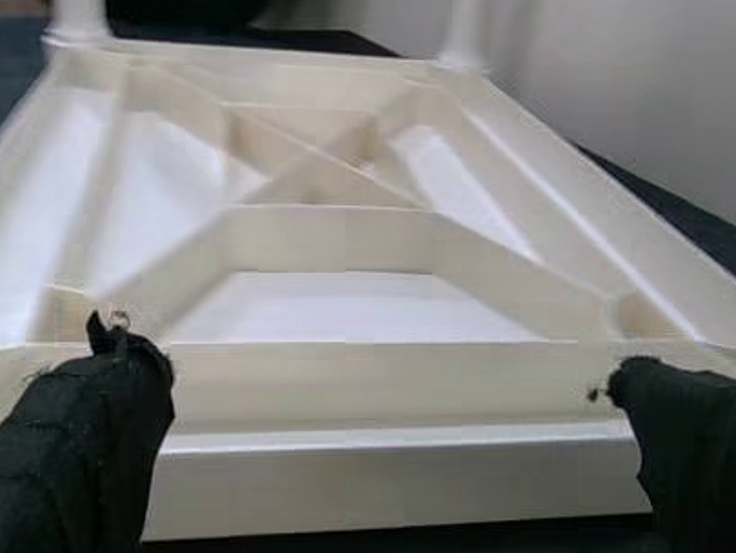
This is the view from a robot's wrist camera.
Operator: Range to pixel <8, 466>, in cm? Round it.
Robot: 7 cm from the camera.
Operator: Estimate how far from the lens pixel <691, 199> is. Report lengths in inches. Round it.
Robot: Approximately 21 in.
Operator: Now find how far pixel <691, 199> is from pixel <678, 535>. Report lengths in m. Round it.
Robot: Roughly 0.50 m in a straight line.
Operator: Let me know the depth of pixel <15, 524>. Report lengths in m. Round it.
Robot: 0.06 m.
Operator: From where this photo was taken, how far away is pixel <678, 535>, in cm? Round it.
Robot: Depth: 9 cm.
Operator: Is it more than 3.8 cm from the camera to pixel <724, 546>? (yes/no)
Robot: yes
